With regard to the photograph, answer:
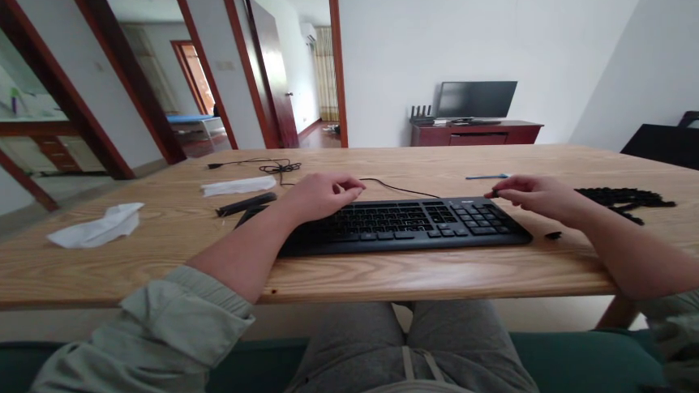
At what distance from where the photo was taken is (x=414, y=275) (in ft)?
0.945

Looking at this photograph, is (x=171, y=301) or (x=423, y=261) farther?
(x=423, y=261)

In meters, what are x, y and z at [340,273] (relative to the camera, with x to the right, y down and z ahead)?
(-0.010, 0.121, 0.299)

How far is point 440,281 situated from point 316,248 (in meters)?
0.163

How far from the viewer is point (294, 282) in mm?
292

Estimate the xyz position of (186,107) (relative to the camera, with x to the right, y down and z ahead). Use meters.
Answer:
(-4.100, -2.956, 6.628)

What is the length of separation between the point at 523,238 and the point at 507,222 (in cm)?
3.5

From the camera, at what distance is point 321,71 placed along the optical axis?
5.205 m

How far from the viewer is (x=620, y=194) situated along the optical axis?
45.2 centimetres

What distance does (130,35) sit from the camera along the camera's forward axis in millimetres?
4904

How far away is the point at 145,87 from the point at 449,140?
313.4 centimetres

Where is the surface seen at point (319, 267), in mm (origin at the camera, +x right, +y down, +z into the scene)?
(-36, 116, 311)

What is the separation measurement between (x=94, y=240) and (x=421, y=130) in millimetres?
2321

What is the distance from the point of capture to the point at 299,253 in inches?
13.13

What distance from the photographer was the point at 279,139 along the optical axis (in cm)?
309.0

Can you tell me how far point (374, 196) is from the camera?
0.489 meters

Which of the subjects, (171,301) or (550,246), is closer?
(171,301)

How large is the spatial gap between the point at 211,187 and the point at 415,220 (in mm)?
456

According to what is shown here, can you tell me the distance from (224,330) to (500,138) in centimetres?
276.7

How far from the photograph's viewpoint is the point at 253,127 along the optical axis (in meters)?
2.699
